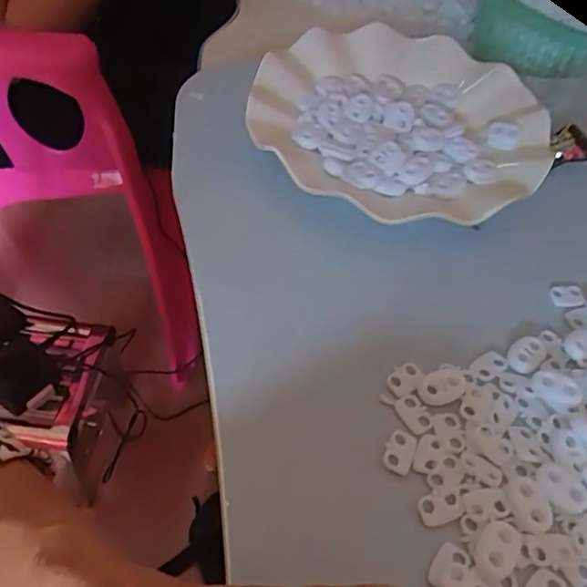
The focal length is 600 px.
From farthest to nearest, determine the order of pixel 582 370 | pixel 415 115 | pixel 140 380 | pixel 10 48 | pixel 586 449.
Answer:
pixel 140 380 > pixel 10 48 > pixel 415 115 > pixel 582 370 > pixel 586 449

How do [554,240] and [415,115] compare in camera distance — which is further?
[554,240]

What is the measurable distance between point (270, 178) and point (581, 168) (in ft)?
0.682

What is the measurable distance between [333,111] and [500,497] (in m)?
0.237

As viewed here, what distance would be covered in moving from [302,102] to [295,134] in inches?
1.32

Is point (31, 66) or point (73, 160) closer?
point (31, 66)

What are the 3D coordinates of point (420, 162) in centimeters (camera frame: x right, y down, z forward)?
(7.2, -7.4, 33.9)

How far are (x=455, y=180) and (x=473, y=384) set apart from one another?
0.125 meters

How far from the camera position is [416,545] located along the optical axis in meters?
0.236

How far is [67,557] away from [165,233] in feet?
2.357

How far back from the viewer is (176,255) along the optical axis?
35.76 inches

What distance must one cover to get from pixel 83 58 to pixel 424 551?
0.604 metres

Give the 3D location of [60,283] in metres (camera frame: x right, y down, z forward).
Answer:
(-0.556, -0.025, 1.436)

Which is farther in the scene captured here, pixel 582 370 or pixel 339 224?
pixel 339 224

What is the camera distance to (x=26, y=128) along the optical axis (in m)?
0.742

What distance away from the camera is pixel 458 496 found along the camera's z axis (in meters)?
0.245

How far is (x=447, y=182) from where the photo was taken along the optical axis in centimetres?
34.0

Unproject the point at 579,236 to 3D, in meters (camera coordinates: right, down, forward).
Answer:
(0.213, -0.042, 0.448)

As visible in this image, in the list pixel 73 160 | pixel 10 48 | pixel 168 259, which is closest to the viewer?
pixel 10 48

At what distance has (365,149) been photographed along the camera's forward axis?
344 millimetres

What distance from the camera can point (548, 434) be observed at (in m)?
0.265

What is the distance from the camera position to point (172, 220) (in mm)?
858

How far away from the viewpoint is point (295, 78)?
1.303ft
